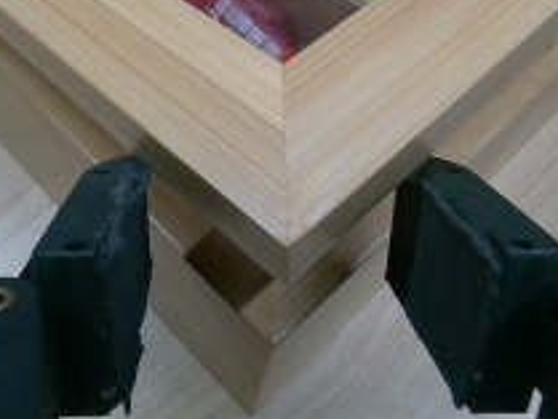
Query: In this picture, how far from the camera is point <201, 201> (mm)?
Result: It's roughly 91 millimetres from the lens.
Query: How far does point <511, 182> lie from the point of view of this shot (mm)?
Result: Depth: 218 millimetres.
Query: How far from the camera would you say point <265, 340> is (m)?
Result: It's about 0.096 metres away.
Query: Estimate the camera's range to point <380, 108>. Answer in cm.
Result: 9.2 centimetres from the camera.
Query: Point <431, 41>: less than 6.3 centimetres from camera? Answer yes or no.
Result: no
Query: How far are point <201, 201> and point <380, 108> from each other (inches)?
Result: Around 1.2 inches.
